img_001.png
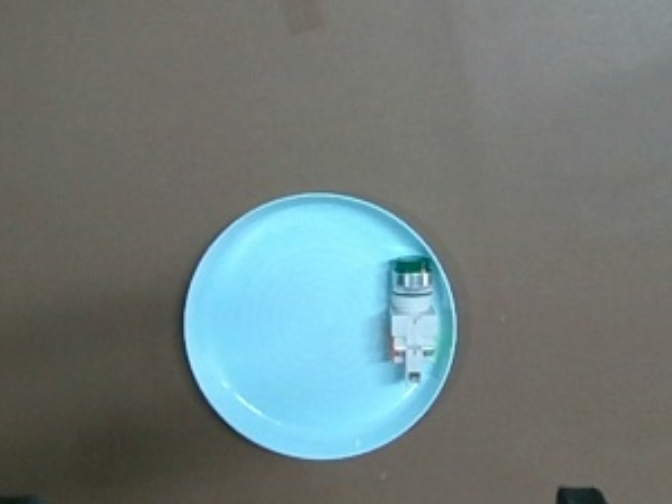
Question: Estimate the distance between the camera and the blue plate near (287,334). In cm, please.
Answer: 60.7 centimetres

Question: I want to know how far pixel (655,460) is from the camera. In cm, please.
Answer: 61.3 centimetres

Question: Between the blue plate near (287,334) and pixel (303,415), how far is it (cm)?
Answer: 5.8 centimetres

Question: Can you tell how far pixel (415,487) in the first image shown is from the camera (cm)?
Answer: 62.5 centimetres

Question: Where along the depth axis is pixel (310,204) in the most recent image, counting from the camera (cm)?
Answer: 59.0 centimetres

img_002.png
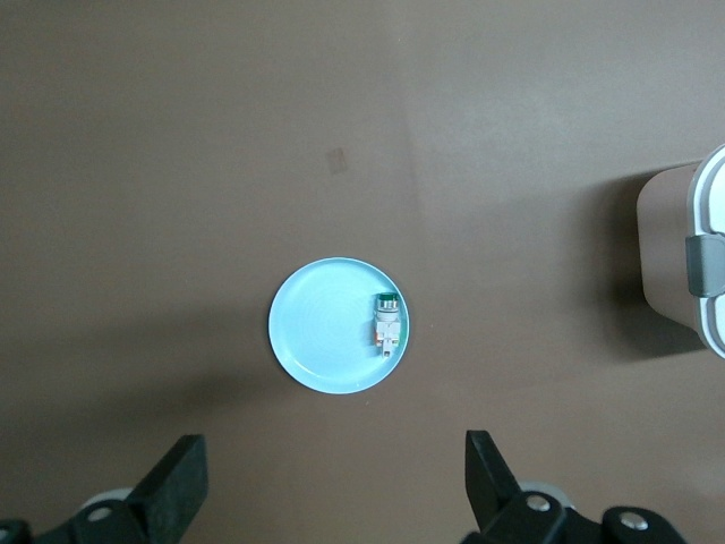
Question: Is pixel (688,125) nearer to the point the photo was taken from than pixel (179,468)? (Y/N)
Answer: N

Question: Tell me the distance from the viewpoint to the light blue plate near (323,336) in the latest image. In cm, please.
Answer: 59.1 centimetres

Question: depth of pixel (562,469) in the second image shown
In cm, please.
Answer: 63.1 centimetres

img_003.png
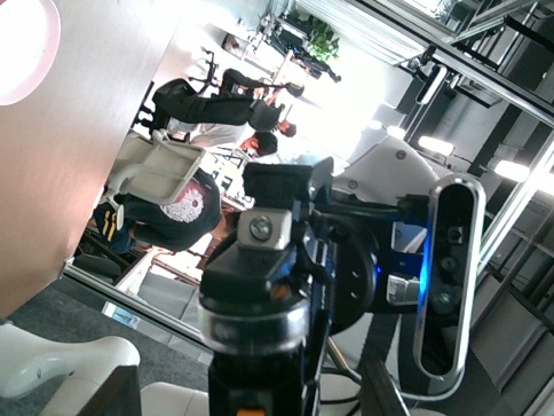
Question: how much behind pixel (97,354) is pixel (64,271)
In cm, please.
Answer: 65.9 centimetres

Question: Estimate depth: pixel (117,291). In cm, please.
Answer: 156.5 centimetres

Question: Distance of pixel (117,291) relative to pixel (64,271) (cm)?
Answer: 18.8 centimetres

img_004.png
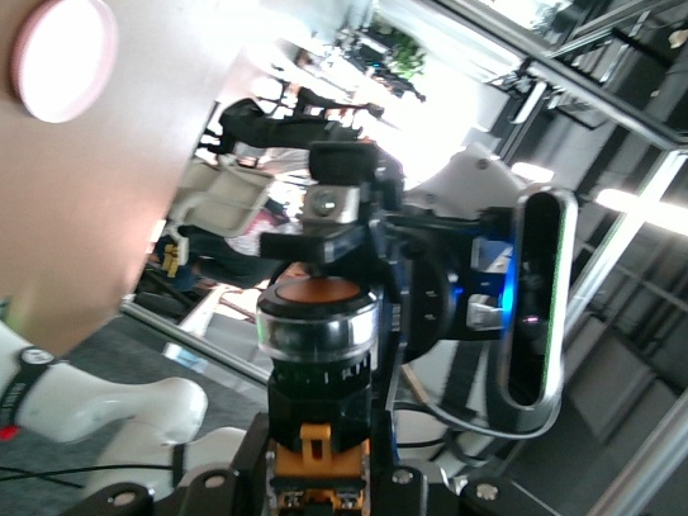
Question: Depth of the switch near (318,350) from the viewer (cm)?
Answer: 13.6 centimetres

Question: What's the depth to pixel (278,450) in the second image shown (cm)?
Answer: 61.6 centimetres

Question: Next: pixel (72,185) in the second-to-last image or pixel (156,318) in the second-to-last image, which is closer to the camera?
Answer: Pixel (72,185) in the second-to-last image

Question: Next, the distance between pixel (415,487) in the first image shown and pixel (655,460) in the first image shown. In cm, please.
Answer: 16.9 centimetres

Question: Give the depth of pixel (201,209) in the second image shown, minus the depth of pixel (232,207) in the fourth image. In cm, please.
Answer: -166.1 centimetres

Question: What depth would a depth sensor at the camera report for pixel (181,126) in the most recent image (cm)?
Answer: 124.8 centimetres

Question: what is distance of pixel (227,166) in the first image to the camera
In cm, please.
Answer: 59.3 centimetres

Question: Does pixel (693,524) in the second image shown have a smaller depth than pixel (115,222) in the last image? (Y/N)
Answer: Y

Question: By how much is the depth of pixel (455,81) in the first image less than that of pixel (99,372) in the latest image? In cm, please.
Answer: 75.8 centimetres

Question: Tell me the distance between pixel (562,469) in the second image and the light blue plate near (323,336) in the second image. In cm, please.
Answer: 39.8 centimetres

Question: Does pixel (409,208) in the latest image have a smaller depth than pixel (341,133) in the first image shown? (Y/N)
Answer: Y

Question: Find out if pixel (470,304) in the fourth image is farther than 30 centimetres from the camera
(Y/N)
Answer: N

